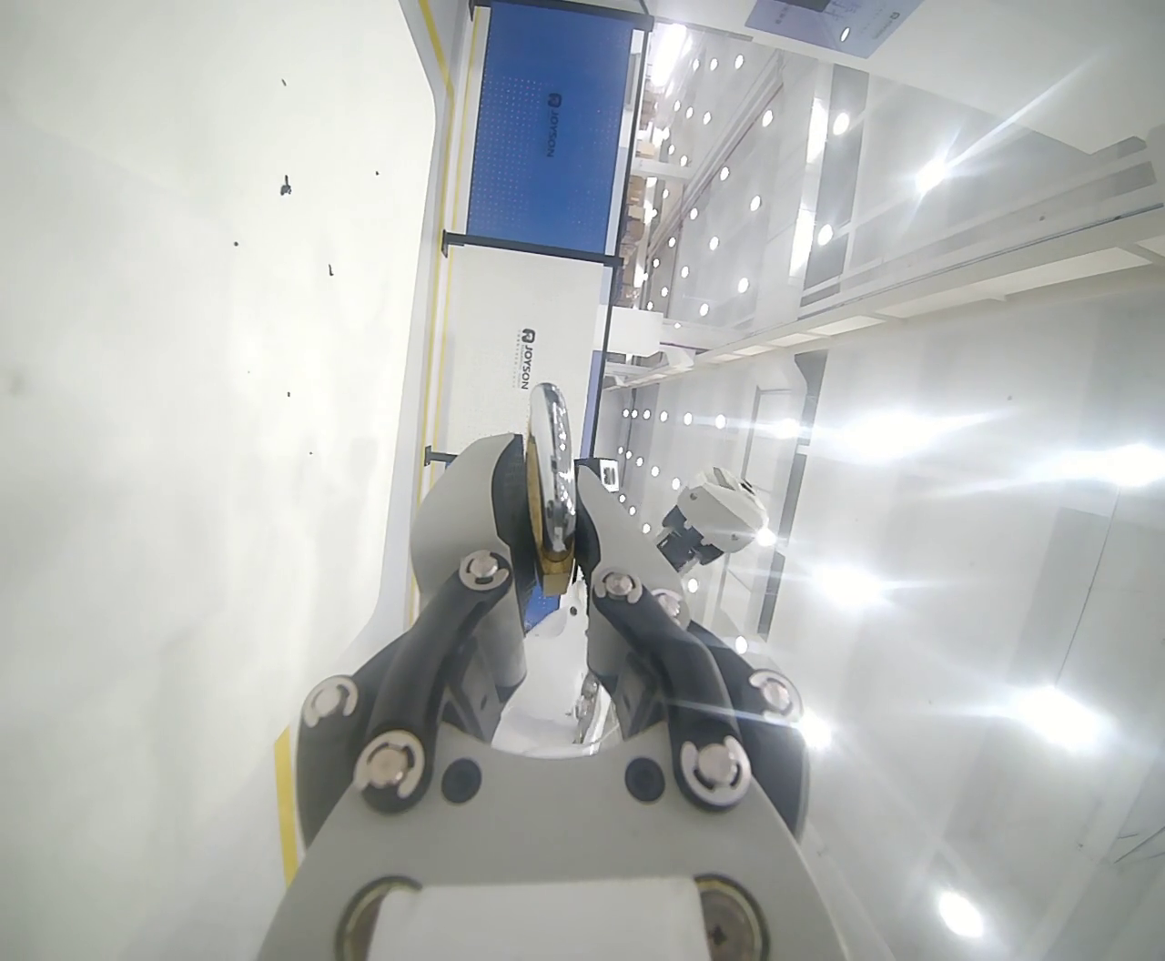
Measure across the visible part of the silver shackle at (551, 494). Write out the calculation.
True size ≈ 5.7 cm
Opposite edges: (545, 382), (557, 596)
Size in pixels = sqrt((557 - 545)^2 + (596 - 382)^2) = 214 px
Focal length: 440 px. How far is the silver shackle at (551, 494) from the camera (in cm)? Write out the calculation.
Depth = focal length * true size / size in pixels = 440 * 5.7 / 214 = 11.7 cm
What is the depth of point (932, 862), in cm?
325.9
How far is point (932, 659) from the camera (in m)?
3.403
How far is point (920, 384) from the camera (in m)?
3.603
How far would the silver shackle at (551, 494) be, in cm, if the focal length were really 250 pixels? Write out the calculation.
Depth = focal length * true size / size in pixels = 250 * 5.7 / 214 = 6.7 cm
